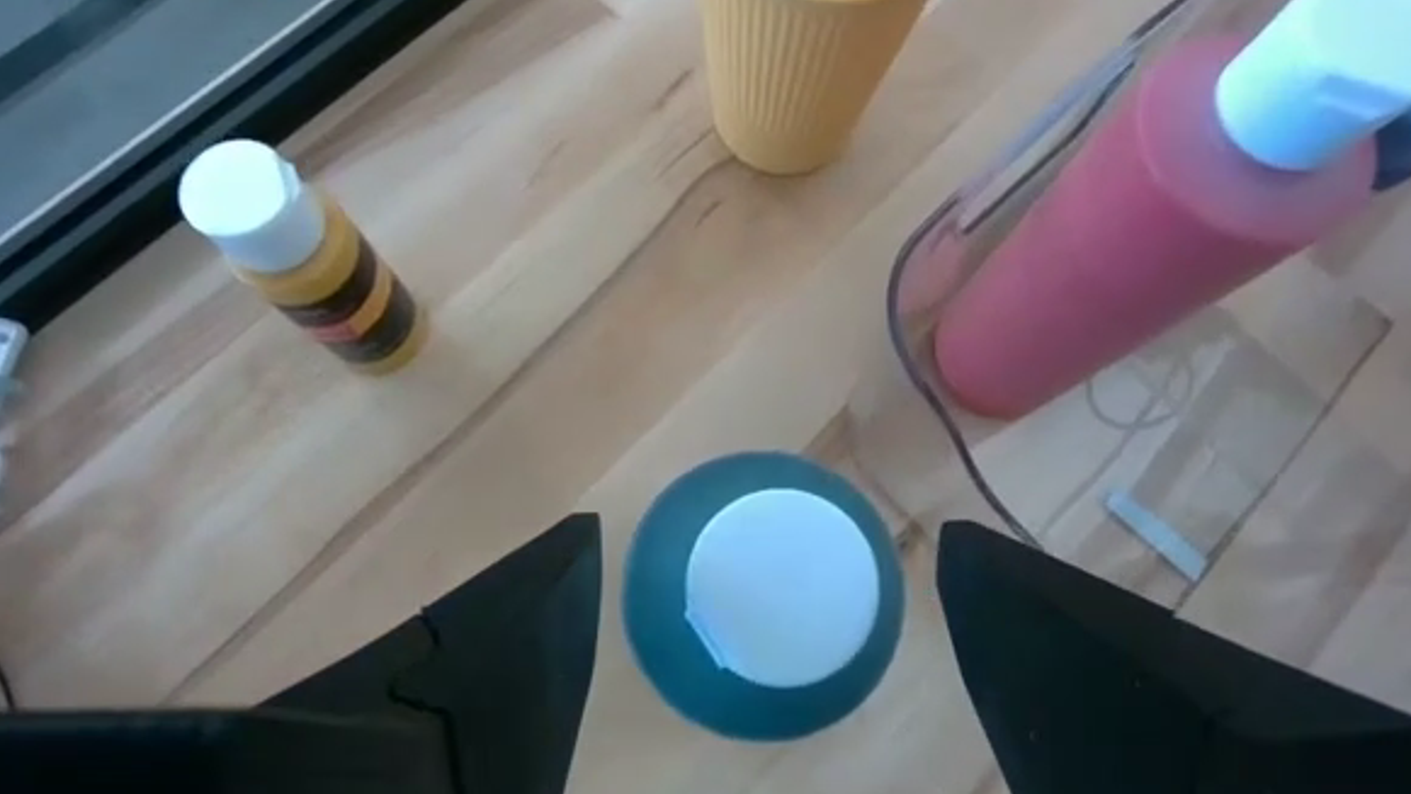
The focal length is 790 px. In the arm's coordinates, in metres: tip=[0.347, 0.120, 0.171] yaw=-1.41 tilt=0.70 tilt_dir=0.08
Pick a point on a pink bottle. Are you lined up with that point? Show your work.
Pink bottle: pixel (1220, 171)
Where the gripper would land if lowered straight down: (700, 635)
Offset right in the picture ≈ 0.093 m
Offset up in the picture ≈ 0.078 m
Picture right, in the arm's axes = (cos(yaw), sin(yaw)) = (cos(-1.41), sin(-1.41)) = (0.160, -0.987)
Picture up, in the arm's axes = (-sin(yaw), cos(yaw)) = (0.987, 0.160)
Move = offset right * picture right + offset up * picture up = 0.093 * (0.160, -0.987) + 0.078 * (0.987, 0.160) = (0.092, -0.079) m
Target = tip + move = (0.347, 0.120) + (0.092, -0.079) = (0.439, 0.041) m
Length of the move = sqrt(0.092^2 + (-0.079)^2) = 0.121 m
Lined up (within 0.02 m)? 0.121 >= 0.02, so no
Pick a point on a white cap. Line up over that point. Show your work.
White cap: pixel (248, 202)
Where the gripper would land if lowered straight down: (700, 635)
Offset right in the picture ≈ -0.117 m
Offset up in the picture ≈ 0.094 m
Picture right, in the arm's axes = (cos(yaw), sin(yaw)) = (cos(-1.41), sin(-1.41)) = (0.160, -0.987)
Picture up, in the arm's axes = (-sin(yaw), cos(yaw)) = (0.987, 0.160)
Move = offset right * picture right + offset up * picture up = -0.117 * (0.160, -0.987) + 0.094 * (0.987, 0.160) = (0.074, 0.131) m
Target = tip + move = (0.347, 0.120) + (0.074, 0.131) = (0.421, 0.251) m
Length of the move = sqrt(0.074^2 + 0.131^2) = 0.150 m
Lined up already (within 0.02 m)? 0.150 >= 0.02, so no
